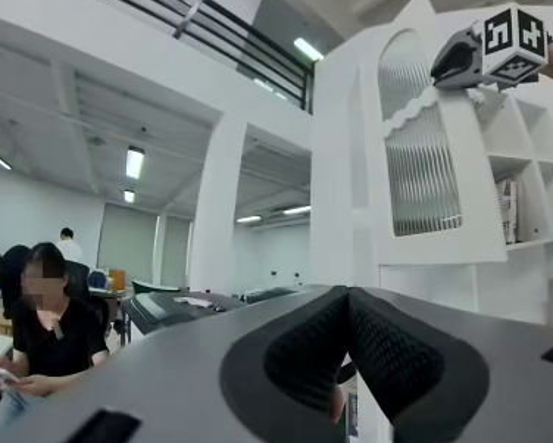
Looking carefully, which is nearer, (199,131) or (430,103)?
(430,103)

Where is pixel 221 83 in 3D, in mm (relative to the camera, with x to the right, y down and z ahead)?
(-521, -1118, 1689)

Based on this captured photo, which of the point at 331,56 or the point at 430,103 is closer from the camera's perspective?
the point at 430,103

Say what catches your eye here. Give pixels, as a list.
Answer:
- cabinet door (437, 239)
- ribbed glass panel (422, 165)

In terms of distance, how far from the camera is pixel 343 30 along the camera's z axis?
3085 millimetres

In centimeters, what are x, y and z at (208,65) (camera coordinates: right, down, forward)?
(-64.4, -124.1, 161.5)

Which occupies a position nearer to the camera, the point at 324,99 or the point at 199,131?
the point at 324,99

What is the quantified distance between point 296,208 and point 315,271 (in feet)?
11.219

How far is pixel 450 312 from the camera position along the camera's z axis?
6.8 cm

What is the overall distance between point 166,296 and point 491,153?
1416 mm

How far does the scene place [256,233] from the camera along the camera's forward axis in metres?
7.359

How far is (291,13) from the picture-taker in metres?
2.906

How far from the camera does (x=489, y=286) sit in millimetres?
807

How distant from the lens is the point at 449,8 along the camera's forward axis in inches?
81.21

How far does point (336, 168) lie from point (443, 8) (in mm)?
4176

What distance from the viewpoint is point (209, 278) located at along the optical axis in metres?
1.574

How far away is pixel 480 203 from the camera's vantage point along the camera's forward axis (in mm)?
240

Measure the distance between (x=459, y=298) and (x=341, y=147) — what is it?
1.680 metres
